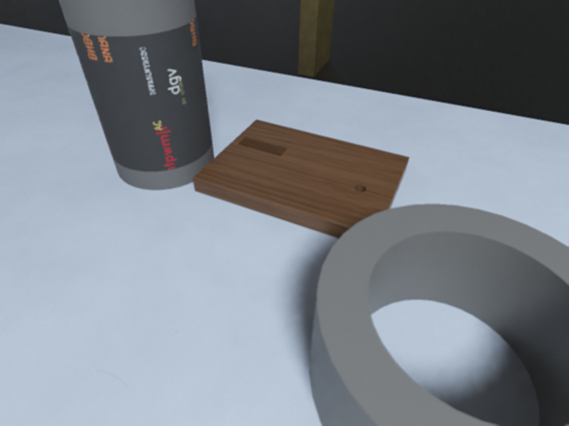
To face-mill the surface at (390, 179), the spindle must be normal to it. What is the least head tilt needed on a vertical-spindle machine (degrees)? about 0 deg
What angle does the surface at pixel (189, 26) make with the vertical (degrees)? about 1 deg
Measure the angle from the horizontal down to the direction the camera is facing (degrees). about 42 deg
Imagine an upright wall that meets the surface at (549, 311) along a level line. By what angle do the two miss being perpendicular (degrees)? about 90 deg
